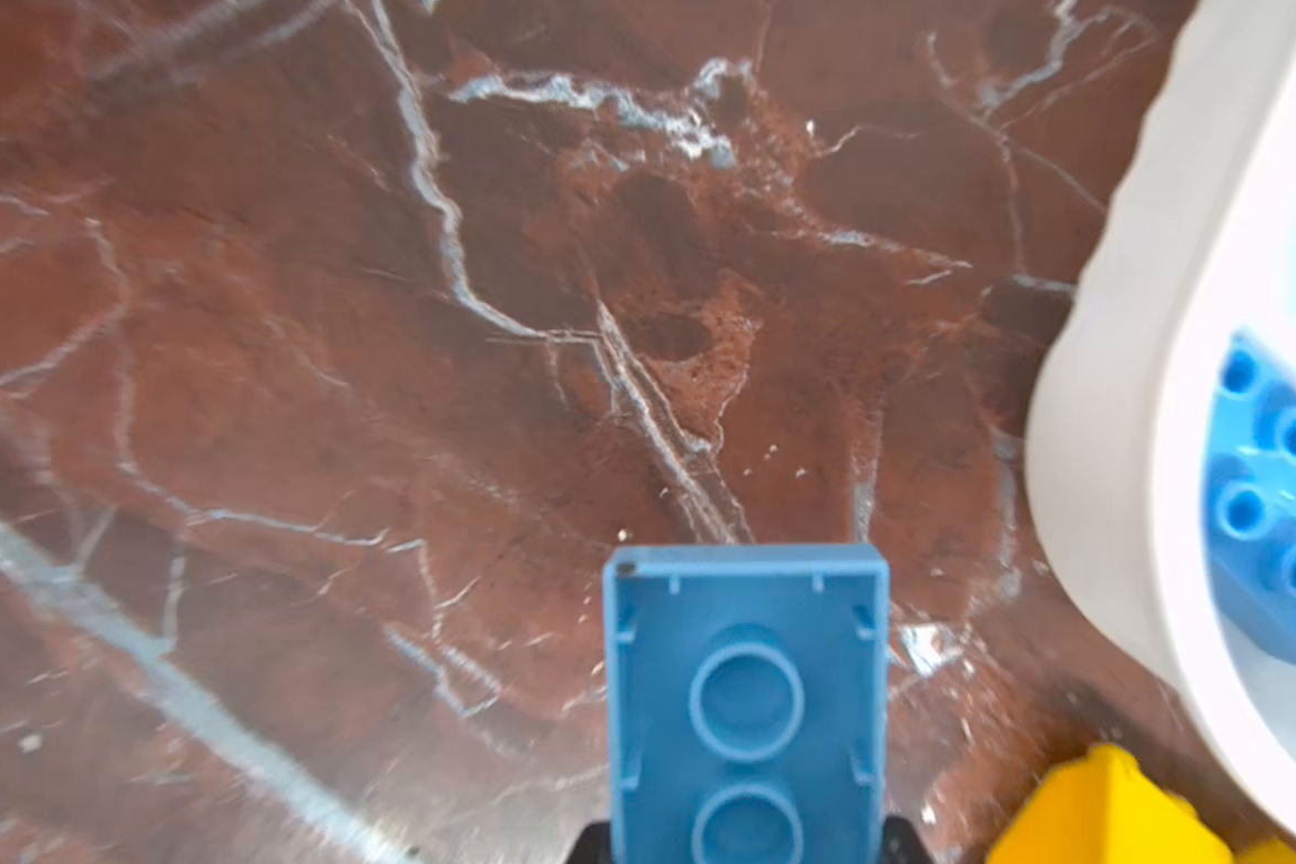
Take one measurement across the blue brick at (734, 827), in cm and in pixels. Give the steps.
Actual size ≈ 3.1 cm
Edge pixels: (612, 827), (878, 827)
Size in the image = 878 − 612 = 266 px
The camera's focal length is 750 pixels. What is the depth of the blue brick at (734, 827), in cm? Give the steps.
Distance = focal length × actual size / size in the image = 750 × 3.1 / 266 = 8.7 cm
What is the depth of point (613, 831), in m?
0.086
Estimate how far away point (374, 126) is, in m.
0.143
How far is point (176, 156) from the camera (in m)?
0.140
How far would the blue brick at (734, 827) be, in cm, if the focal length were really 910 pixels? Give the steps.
Distance = focal length × actual size / size in the image = 910 × 3.1 / 266 = 10.6 cm
